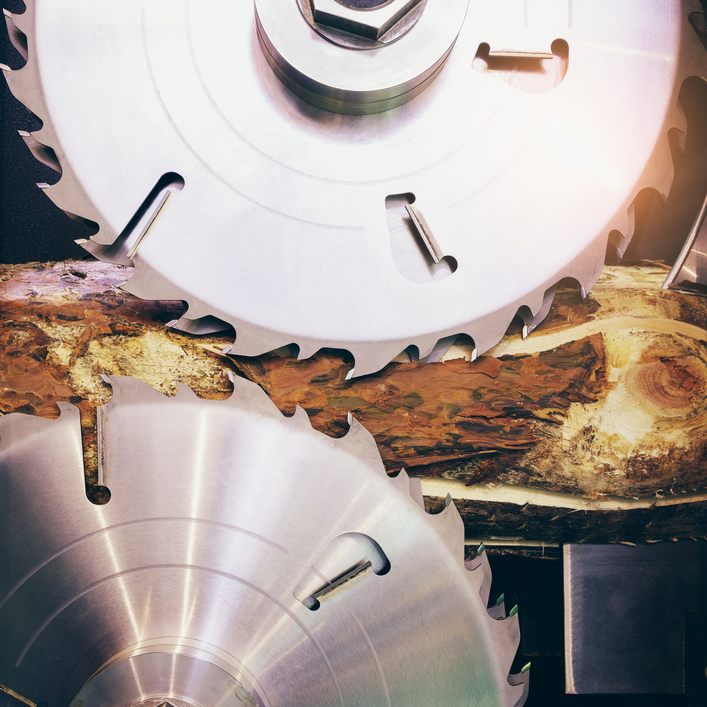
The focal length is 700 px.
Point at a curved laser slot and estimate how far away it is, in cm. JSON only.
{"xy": [340, 566], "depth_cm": 39.3}
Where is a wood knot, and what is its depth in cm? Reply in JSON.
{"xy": [669, 385], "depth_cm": 38.6}
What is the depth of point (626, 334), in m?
0.389
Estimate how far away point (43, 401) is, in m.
0.389
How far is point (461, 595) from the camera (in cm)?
39.1
